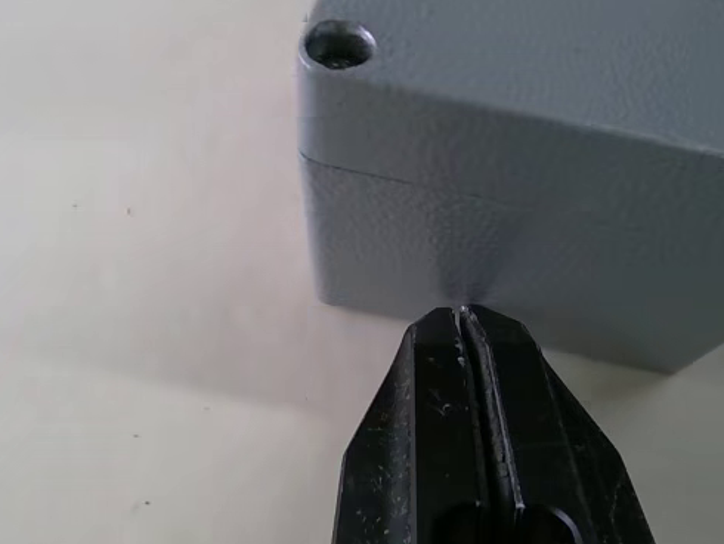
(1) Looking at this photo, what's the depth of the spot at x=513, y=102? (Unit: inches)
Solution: Roughly 2.5 in from the viewpoint.
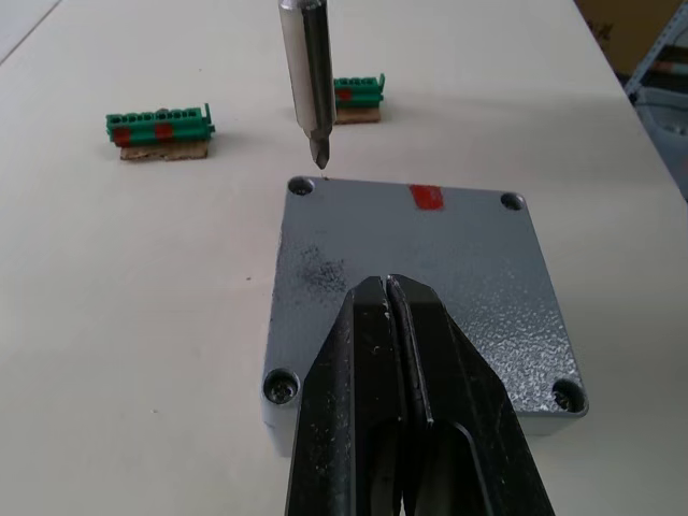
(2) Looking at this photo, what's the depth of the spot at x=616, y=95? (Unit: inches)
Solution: Roughly 11.3 in from the viewpoint.
